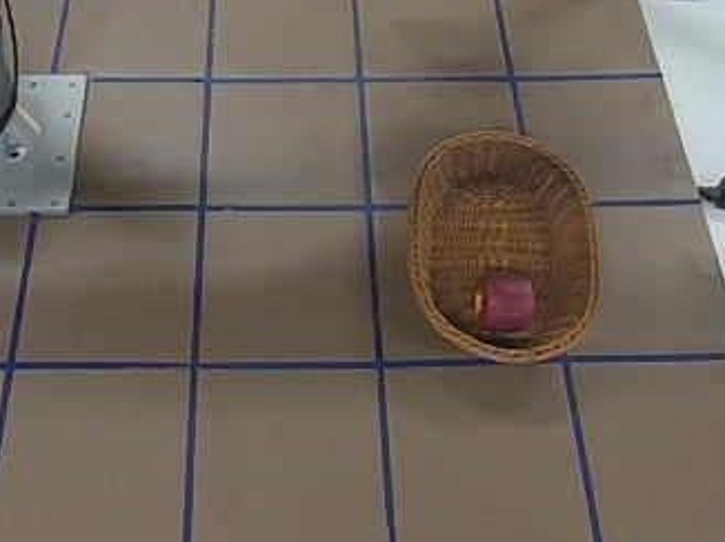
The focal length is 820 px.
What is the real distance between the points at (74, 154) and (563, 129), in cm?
73.8
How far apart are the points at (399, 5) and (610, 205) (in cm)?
48.2
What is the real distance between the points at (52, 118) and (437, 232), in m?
0.597
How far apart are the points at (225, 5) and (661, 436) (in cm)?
93.0
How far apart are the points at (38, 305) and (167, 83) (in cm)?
41.6
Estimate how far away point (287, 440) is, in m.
1.012
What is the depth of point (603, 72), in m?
1.301
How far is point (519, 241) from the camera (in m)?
1.129
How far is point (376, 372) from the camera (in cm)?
105.6
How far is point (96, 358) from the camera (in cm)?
106.7
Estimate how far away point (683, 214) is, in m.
1.169
